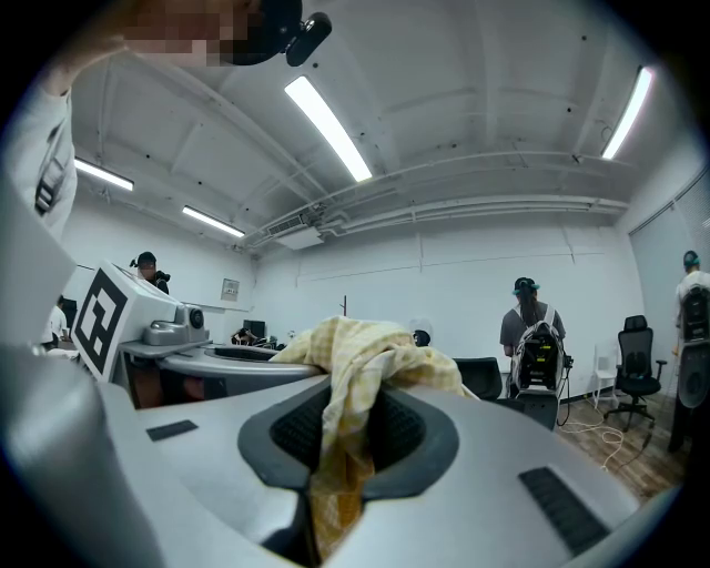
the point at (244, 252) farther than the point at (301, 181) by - 5.3 feet
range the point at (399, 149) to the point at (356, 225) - 4.5 feet
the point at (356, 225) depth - 8.4 feet
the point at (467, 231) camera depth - 7.3 feet
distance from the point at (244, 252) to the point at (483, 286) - 17.3 feet
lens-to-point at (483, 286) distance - 6.5 feet
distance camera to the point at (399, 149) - 6.7 feet
